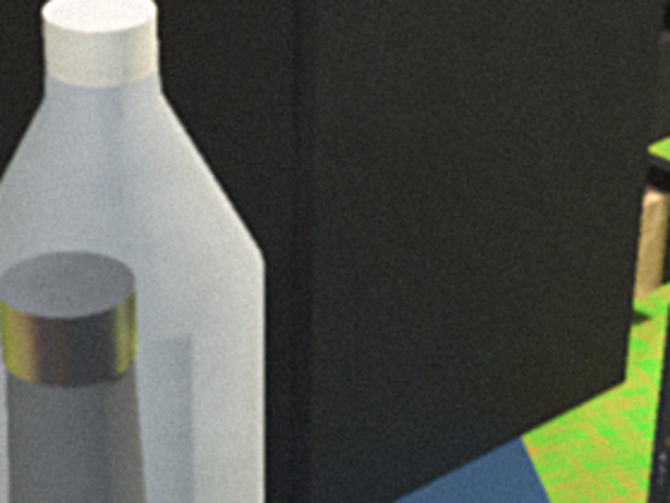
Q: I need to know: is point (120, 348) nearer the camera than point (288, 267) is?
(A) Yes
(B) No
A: (A) Yes
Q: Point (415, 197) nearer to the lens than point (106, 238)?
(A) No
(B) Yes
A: (A) No
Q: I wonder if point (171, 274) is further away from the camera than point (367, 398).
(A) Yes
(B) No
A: (B) No
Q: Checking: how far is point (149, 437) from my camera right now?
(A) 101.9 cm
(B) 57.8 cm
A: (B) 57.8 cm
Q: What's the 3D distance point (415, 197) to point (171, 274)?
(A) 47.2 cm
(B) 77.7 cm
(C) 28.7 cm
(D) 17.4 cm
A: (C) 28.7 cm
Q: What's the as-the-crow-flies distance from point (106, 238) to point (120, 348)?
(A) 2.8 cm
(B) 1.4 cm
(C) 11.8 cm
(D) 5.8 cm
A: (C) 11.8 cm
